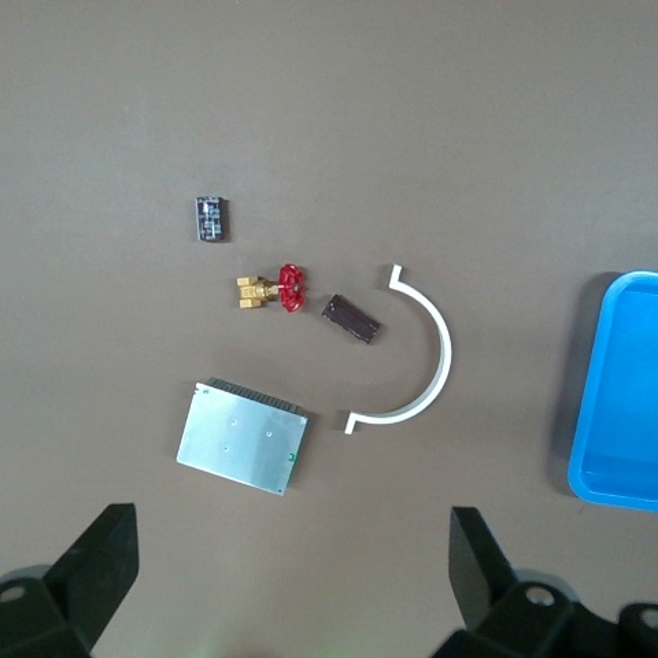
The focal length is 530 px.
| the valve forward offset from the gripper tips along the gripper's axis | 42.8 centimeters |
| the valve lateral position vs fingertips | 6.7 centimeters left |
